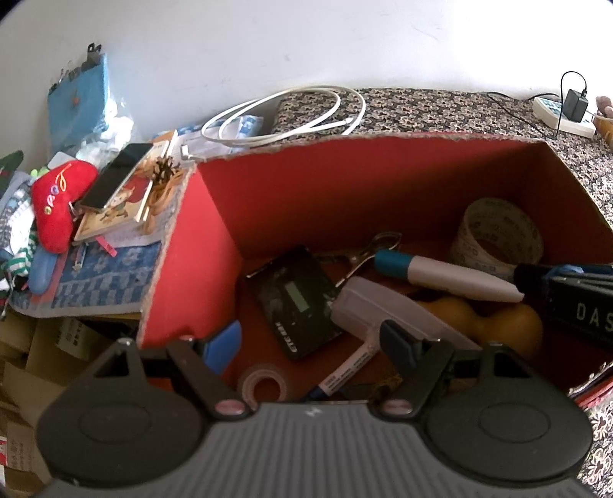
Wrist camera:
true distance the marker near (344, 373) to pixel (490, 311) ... 12 cm.
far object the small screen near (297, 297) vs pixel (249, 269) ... Pixel (249, 269).
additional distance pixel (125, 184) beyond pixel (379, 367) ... 17 cm.
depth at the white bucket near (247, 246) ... Can't see any white bucket.
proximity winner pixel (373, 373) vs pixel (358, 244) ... Pixel (373, 373).
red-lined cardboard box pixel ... (318, 199)
